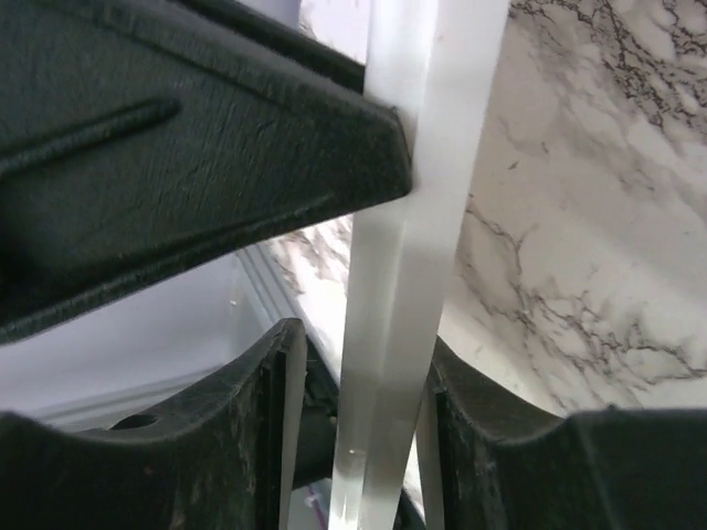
(1) How far does the camera sit from pixel column 24, row 301?
Solution: 81 millimetres, roughly.
(2) what depth is pixel column 3, row 272 at
Solution: I'd say 84 millimetres.
(3) How far is pixel column 115, row 216 from me, looking through this camera?
Solution: Pixel column 115, row 216 sits about 79 millimetres away.
(4) How far apart are pixel column 550, row 131 and pixel column 466, row 508 in real space, point to point?
Solution: roughly 193 millimetres
(5) What's the straight distance from pixel column 327, row 494 over to pixel column 115, row 216?
Solution: About 445 millimetres, straight-line.
(6) From the viewpoint of this shot, is pixel column 550, row 131 under 450 millimetres away?
Solution: yes
(7) Pixel column 24, row 301 to pixel column 662, row 145, how far?
Solution: approx 199 millimetres
